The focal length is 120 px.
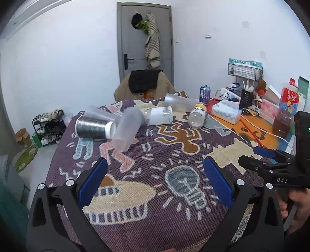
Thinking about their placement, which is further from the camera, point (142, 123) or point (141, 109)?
point (141, 109)

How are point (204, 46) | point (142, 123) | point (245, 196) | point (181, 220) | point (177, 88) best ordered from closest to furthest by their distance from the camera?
point (245, 196), point (181, 220), point (142, 123), point (204, 46), point (177, 88)

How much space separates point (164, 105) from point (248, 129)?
1.403ft

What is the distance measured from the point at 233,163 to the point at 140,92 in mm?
1005

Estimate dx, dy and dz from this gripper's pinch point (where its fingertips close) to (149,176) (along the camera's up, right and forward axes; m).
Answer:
(-0.089, -0.013, 0.135)

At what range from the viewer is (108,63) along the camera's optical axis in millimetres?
1484

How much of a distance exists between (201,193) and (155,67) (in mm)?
1756

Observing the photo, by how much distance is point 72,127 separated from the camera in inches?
17.65

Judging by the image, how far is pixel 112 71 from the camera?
61.62 inches

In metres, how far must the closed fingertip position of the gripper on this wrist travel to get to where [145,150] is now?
0.226

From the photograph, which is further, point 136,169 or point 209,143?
point 209,143

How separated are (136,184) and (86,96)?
5.779 ft

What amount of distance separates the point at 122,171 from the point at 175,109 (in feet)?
1.302

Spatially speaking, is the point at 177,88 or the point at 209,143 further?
the point at 177,88

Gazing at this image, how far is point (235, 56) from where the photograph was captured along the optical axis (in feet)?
2.473

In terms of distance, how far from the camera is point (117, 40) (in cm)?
135.2

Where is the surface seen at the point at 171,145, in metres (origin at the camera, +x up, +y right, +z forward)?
(-0.064, 0.051, 0.359)

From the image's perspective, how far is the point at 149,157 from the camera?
322mm

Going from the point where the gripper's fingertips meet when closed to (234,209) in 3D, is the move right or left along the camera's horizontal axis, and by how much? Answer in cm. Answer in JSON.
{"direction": "right", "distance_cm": 4.5}

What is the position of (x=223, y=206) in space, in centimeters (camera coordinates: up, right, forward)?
(-17.3, 14.5, 17.4)

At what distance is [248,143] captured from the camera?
0.321 metres

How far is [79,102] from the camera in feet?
5.151

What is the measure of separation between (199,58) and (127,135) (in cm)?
134.7

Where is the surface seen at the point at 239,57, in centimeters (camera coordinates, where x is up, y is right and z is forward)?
(57.0, 72.9, 71.3)

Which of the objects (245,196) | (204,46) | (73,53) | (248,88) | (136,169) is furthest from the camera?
(73,53)

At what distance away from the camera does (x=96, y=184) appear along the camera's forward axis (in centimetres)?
8.1

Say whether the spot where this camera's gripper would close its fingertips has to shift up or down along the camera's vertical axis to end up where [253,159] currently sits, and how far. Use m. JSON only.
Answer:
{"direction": "down", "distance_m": 0.019}
